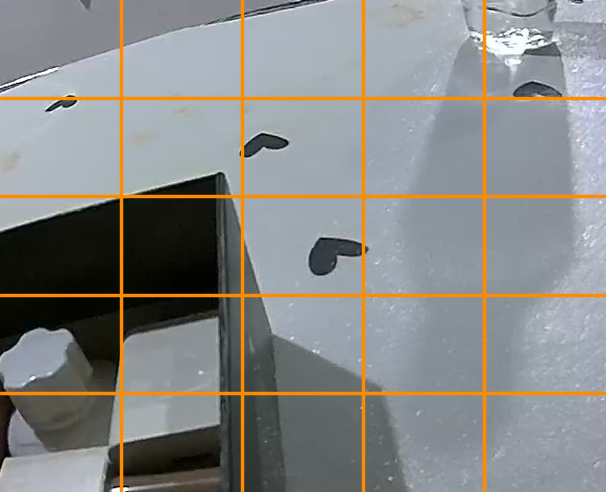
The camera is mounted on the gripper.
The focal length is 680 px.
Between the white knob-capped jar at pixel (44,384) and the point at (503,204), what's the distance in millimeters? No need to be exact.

194 mm

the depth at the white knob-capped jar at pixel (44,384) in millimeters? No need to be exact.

195 mm

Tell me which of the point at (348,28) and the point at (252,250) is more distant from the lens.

the point at (348,28)

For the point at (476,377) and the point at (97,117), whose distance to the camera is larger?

the point at (97,117)

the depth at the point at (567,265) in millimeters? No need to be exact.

244 mm

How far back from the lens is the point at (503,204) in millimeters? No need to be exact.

281 mm

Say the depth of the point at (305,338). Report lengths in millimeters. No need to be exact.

239 mm

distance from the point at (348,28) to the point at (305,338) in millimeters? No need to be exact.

321 mm

